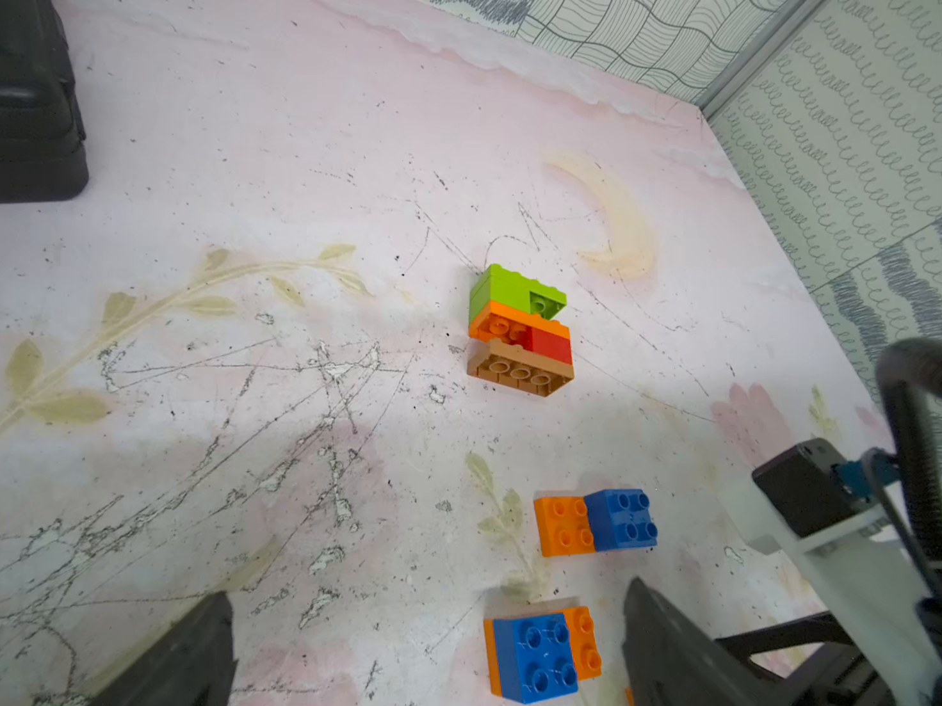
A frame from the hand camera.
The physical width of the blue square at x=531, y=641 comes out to 3.5 cm.
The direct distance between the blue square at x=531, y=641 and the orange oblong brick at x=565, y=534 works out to 6.7 cm.
